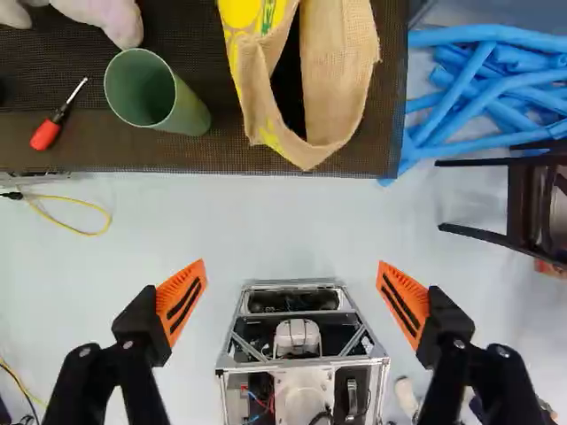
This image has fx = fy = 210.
Comparing the point at (527, 115) and the point at (495, 30), the more distant object is the point at (527, 115).
The estimated distance from the point at (222, 150) to the point at (357, 157) is 28.0 centimeters.
The camera is separated from the point at (357, 157) by 45.0 centimeters.
Measured from the camera, the point at (66, 318) is 115.5 centimeters away.
As far as I can tell, the point at (99, 142) is 41.2 centimeters from the camera.
The 3D distance between the point at (527, 115) and the point at (99, 142) comes to 174.1 centimeters.
In camera coordinates, the point at (222, 150) has a depth of 43.0 centimeters.
The distance between the lens and the point at (116, 19) is 31.5 centimeters.
